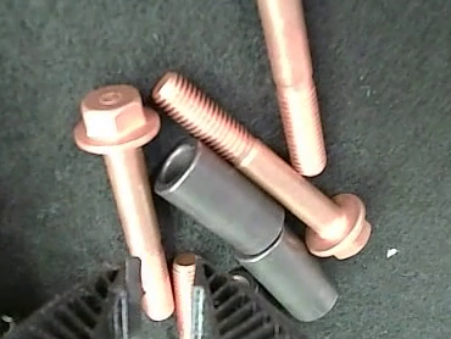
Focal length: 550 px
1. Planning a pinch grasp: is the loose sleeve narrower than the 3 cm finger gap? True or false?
True.
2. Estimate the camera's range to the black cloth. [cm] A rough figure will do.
Around 17 cm.
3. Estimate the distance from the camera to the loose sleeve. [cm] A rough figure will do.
Roughly 16 cm.
